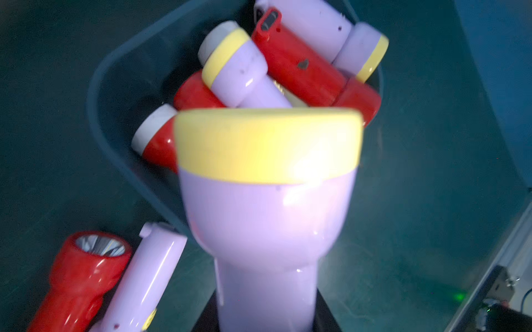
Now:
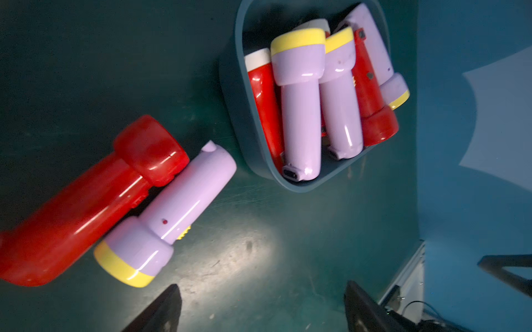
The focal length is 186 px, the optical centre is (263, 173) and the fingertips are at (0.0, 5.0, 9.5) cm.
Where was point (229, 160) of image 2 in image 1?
[167, 237]
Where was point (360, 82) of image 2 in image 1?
[295, 75]
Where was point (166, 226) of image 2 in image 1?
[120, 329]
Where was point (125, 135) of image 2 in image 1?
[53, 272]
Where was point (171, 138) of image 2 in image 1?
[89, 253]
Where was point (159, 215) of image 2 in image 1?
[111, 321]
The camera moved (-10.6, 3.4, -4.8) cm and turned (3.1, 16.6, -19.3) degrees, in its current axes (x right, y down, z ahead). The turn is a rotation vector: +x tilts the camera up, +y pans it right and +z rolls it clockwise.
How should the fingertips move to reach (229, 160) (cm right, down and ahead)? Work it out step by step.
Match in image 1: (167, 237)
Lens distortion: small
Without the rotation = (167, 237) rotated by (-3.1, -16.6, 19.3) degrees = (58, 210)
Shift in x = 58 - 229 = -171 px
Pixels from centre = 58 - 263 = -205 px
Depth = (focal length · move right - pixels from centre · move ahead) / shift = (186 · (-10.6) - (-205) · (-4.8)) / (-171) = (-1971.6 - 984) / (-171) = -2955.6 / (-171) = 17.3 cm
Right of the camera = (x - centre x) · depth / focal length = (229 - 263) · 17.3 / 186 = -3.2 cm
Down from the camera = (y - centre y) · depth / focal length = (160 - 173) · 17.3 / 186 = -1.2 cm
Offset = (right, down, depth) - fingertips = (-3.2, -1.2, 17.3) - (0.0, 5.0, 9.5) = (-3.2, -6.2, 7.8) cm
Between the fingers? no
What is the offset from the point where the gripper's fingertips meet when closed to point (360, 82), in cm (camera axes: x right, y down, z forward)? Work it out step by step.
Match in image 1: (295, 75)
Lens distortion: small
Without the rotation = (295, 75) rotated by (-3.1, -16.6, 19.3) degrees = (269, 96)
Shift in x = 269 - 360 = -91 px
Pixels from centre = 269 - 263 = 6 px
Depth = (focal length · move right - pixels from centre · move ahead) / shift = (186 · (-10.6) - 6 · (-4.8)) / (-91) = (-1971.6 - (-28.8)) / (-91) = -1942.8 / (-91) = 21.3 cm
Right of the camera ≈ 11.2 cm
Down from the camera ≈ -9.9 cm
Offset = (right, down, depth) - fingertips = (11.2, -9.9, 21.3) - (0.0, 5.0, 9.5) = (11.2, -14.9, 11.8) cm
Between the fingers? no
